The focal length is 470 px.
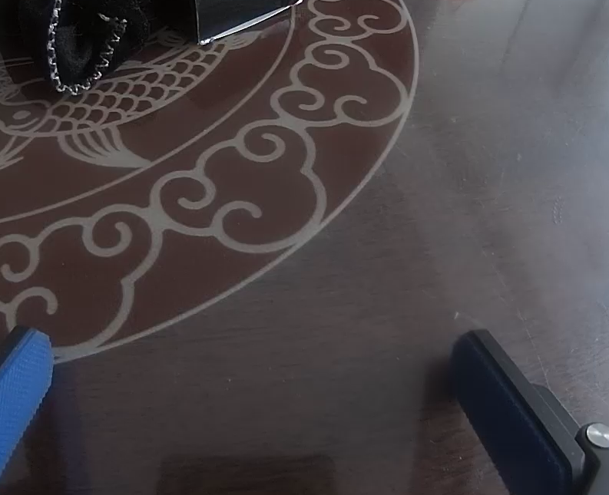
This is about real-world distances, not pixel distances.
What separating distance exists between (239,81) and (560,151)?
124 millimetres

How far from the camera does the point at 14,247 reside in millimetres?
117

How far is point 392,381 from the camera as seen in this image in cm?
11.2

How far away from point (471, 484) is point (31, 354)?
0.351 feet

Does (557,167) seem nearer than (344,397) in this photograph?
No

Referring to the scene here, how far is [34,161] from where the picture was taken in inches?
5.21

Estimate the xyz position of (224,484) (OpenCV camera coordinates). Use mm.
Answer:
(-16, 54, 96)

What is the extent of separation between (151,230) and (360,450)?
79mm

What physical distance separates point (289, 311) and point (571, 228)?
0.10 metres

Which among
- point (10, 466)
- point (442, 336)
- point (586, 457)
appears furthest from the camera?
point (442, 336)

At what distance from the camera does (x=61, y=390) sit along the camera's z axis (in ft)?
0.33

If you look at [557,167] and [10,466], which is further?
[557,167]

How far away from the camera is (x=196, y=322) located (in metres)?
0.11

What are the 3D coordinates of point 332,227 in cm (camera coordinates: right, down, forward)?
(0.8, -0.5, 13.2)

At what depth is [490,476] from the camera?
0.10m

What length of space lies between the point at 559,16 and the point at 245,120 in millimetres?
208

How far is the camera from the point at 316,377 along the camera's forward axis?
0.11m

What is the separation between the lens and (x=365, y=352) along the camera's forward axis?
0.12 meters

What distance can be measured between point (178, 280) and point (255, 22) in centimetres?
11.8

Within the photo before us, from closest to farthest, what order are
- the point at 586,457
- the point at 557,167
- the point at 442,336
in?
the point at 586,457, the point at 442,336, the point at 557,167

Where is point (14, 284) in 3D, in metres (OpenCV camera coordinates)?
(-0.078, 0.012, 0.112)

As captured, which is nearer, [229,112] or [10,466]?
[10,466]

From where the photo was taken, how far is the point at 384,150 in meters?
0.15
